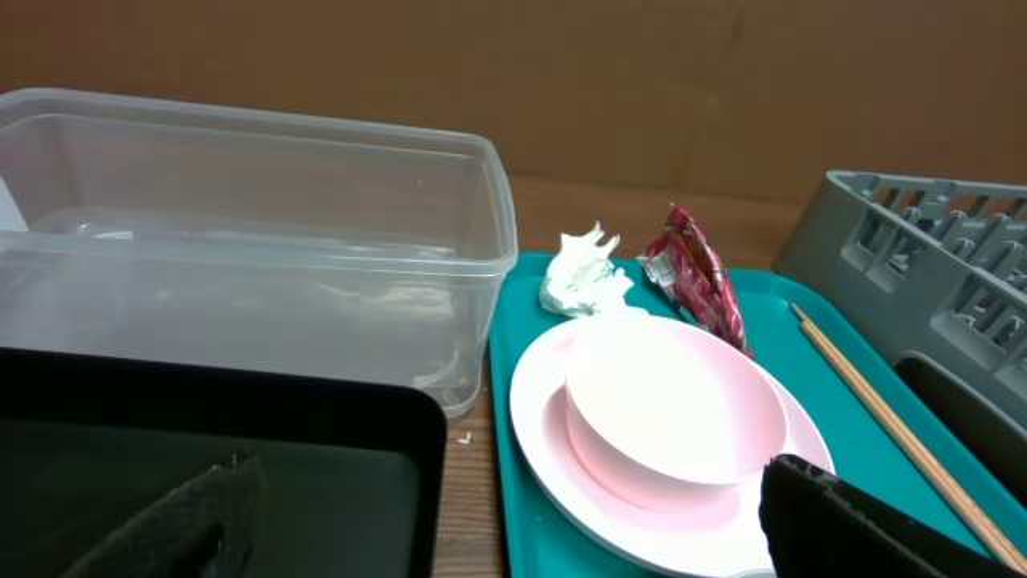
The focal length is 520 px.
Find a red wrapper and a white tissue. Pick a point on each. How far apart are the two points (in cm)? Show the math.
Red wrapper: pixel (682, 265), depth ≈ 42.6 cm
White tissue: pixel (586, 286), depth ≈ 39.6 cm
Gap across the image ≈ 8.5 cm
Depth gap = 42.6 − 39.6 = 3.0 cm
Distance = √(gap across the image² + depth gap²) = √(8.5² + 3.0²) = 9.0 cm
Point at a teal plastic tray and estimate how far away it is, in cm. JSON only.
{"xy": [554, 551], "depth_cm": 24.8}
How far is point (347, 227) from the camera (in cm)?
42.1
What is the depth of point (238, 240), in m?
0.410
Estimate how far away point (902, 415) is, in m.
0.361
